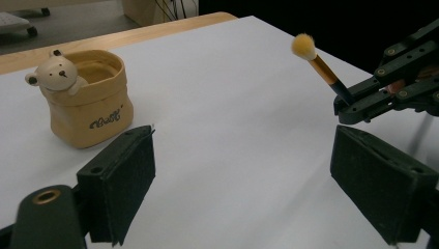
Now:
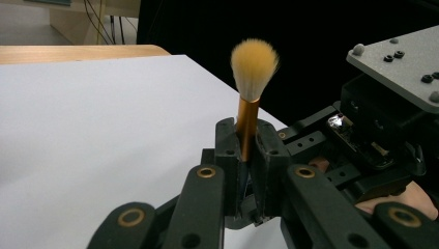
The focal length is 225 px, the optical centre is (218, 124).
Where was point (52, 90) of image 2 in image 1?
[156, 61]
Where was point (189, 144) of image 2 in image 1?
[272, 94]
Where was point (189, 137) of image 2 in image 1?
[271, 89]
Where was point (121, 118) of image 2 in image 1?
[211, 77]
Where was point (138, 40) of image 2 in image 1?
[200, 12]
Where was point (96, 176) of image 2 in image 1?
[204, 121]
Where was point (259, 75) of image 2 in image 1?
moved
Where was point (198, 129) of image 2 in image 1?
[277, 81]
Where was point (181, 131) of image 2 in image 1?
[262, 84]
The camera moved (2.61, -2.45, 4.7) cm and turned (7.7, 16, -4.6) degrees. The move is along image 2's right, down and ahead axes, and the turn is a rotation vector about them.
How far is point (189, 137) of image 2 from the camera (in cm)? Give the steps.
Same point in image 1: (271, 89)
Lens distortion: small
Corrected for the turn = (271, 89) rotated by (-7.7, -16, 4.6) degrees = (208, 122)
Parallax in x = 208 − 189 = 19 px
Pixels from centre = 208 − 218 = -10 px
Depth = (focal length × move right − pixels from centre × move ahead) / parallax = (225 × 2.61 − (-10) × 4.7) / 19 = (587.25 − (-47)) / 19 = 634.25 / 19 = 33.4 cm
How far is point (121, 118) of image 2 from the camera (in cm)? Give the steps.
Same point in image 1: (211, 77)
Lens distortion: small
Corrected for the turn = (211, 77) rotated by (-7.7, -16, 4.6) degrees = (149, 104)
Parallax in x = 149 − 121 = 28 px
Pixels from centre = 149 − 218 = -69 px
Depth = (focal length × move right − pixels from centre × move ahead) / parallax = (225 × 2.61 − (-69) × 4.7) / 28 = (587.25 − (-324.3)) / 28 = 911.55 / 28 = 32.6 cm
